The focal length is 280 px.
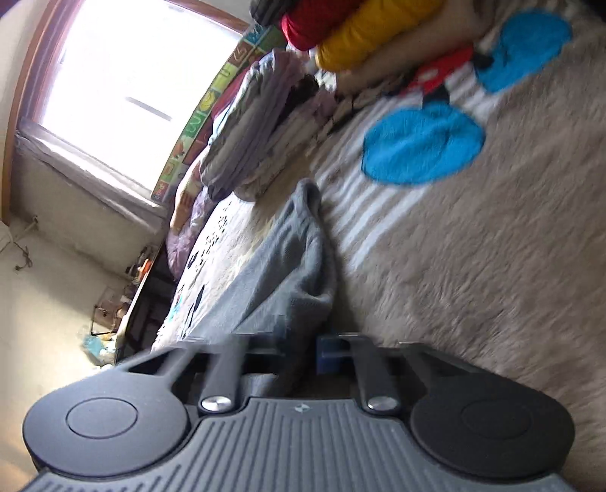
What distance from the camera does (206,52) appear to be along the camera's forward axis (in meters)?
1.345

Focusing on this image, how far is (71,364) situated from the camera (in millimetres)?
1355

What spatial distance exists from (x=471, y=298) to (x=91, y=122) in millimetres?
2270

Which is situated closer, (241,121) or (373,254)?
(373,254)

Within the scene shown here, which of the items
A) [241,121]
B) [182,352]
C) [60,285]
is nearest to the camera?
[182,352]

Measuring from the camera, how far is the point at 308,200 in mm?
243

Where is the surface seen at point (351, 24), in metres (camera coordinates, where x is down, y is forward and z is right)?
(-0.238, 0.213, 0.052)

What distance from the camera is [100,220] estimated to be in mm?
1761

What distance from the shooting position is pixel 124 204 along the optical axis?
1.649 m

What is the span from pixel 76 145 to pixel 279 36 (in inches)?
63.01

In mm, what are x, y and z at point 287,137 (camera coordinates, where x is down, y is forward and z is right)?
(-186, 414, -19)

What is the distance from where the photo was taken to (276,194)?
1.392 ft

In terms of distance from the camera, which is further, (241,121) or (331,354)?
(241,121)

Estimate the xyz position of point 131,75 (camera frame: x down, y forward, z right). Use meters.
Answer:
(-1.196, 1.335, -1.111)

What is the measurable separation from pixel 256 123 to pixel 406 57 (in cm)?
24.6

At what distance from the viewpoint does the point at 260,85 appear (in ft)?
1.233

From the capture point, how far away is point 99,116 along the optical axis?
1431mm

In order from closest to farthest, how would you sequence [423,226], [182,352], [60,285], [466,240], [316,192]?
[182,352]
[466,240]
[423,226]
[316,192]
[60,285]

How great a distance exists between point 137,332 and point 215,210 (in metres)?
1.367

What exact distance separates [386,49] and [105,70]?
204.6 cm

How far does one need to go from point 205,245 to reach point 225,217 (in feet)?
0.706

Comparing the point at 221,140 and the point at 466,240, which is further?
the point at 221,140

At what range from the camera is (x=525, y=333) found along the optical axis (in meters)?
0.071
